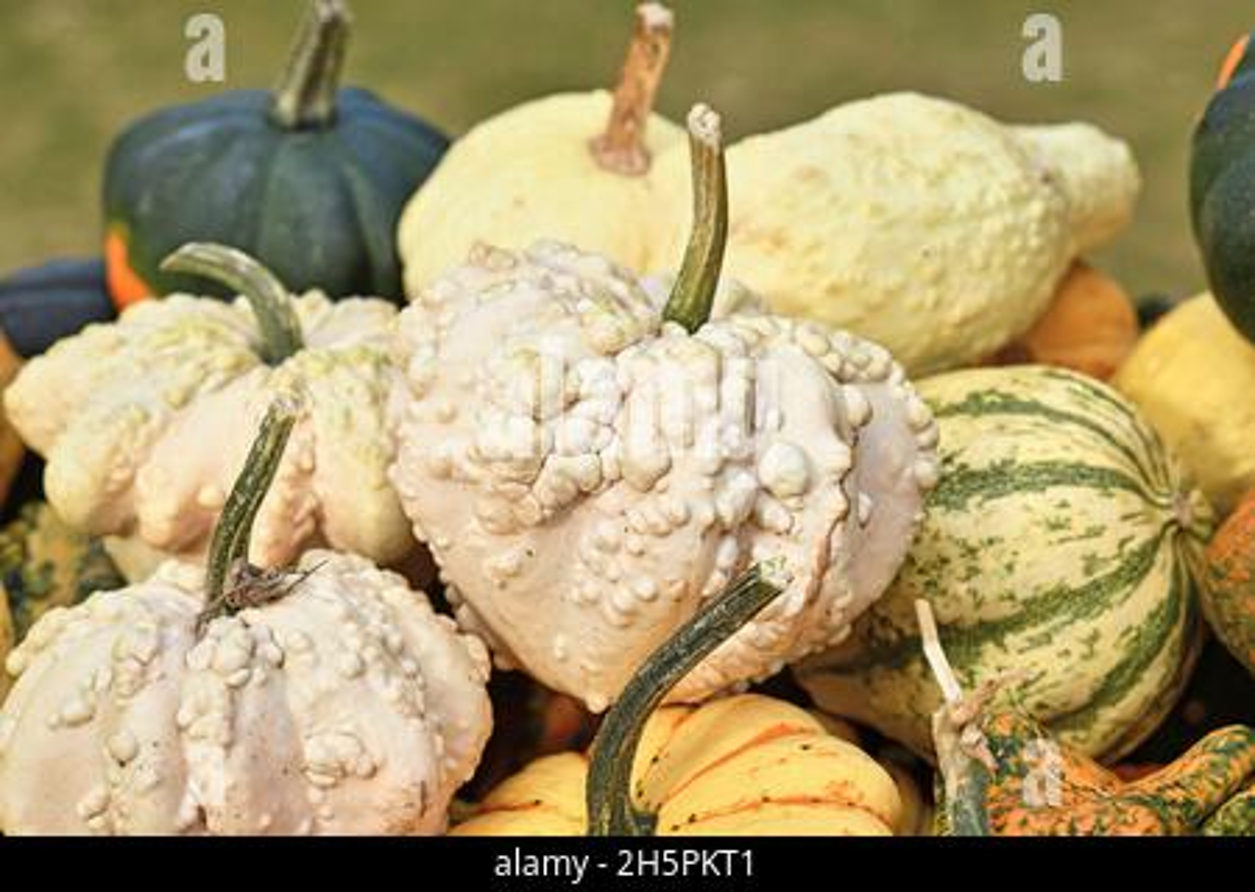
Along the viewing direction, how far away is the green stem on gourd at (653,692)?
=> 52.3 centimetres.
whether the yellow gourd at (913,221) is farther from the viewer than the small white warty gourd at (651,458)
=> Yes.
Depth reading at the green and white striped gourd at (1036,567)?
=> 59.6 centimetres.
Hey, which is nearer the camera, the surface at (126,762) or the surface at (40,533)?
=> The surface at (126,762).
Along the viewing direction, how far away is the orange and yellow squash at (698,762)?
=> 56.3 centimetres.
